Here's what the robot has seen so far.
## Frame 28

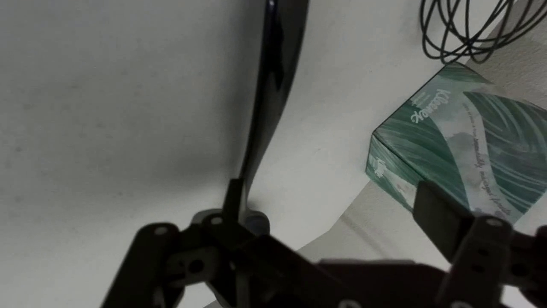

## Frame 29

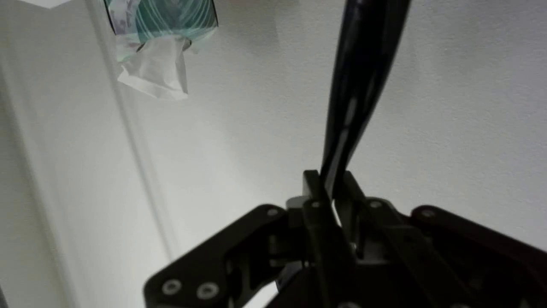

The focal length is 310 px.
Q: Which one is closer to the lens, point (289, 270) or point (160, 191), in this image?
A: point (289, 270)
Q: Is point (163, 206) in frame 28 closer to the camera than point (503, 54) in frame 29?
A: yep
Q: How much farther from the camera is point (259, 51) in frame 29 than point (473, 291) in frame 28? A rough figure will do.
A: 55 centimeters
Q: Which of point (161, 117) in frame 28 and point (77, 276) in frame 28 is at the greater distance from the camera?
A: point (77, 276) in frame 28
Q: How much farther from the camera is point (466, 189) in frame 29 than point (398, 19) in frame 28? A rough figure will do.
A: 41 centimeters
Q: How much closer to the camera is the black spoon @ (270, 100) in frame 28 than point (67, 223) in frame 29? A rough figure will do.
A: 71 centimeters
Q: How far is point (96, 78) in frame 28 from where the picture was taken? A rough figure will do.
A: 8 centimeters
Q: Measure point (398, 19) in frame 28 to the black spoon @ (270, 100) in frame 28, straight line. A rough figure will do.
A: 11 centimeters
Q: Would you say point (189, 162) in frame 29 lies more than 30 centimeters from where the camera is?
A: yep
